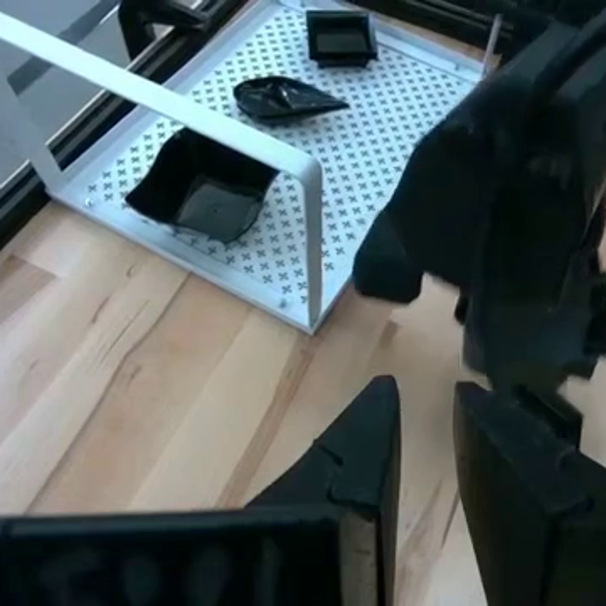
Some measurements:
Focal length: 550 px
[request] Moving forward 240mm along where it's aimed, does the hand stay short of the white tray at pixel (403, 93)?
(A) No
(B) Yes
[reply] (B) Yes
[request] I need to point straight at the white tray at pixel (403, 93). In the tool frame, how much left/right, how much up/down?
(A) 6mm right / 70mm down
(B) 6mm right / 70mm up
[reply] (B) 6mm right / 70mm up
